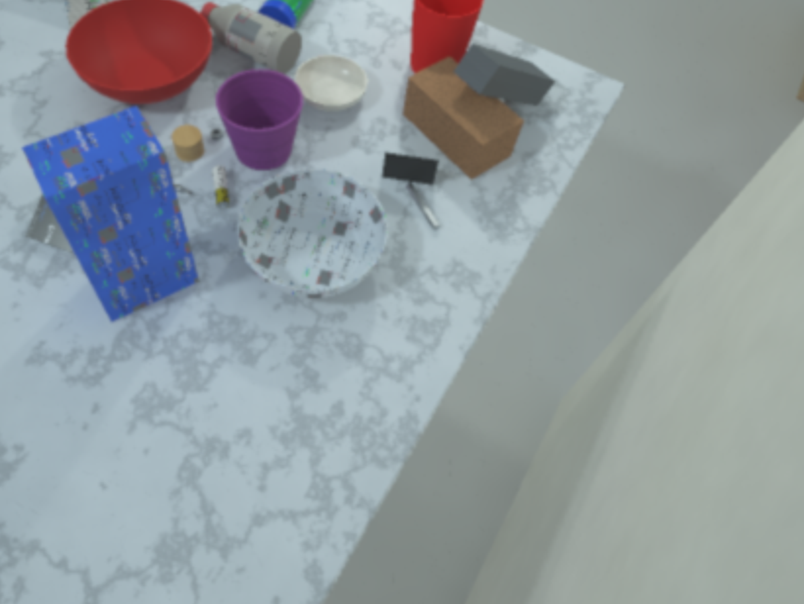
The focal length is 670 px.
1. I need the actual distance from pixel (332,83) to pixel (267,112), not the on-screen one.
roughly 4 in
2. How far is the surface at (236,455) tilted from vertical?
roughly 90°
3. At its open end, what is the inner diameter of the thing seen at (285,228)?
roughly 6 in
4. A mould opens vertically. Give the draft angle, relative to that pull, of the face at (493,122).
roughly 89°
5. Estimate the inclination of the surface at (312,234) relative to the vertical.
roughly 90°
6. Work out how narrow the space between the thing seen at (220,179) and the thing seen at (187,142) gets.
roughly 1 in
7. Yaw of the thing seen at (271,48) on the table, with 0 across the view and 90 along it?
roughly 30°
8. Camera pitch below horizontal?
roughly 60°
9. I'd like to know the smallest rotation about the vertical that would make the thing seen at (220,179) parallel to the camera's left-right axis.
roughly 77°
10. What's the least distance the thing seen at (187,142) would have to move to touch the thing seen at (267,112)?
roughly 1 in
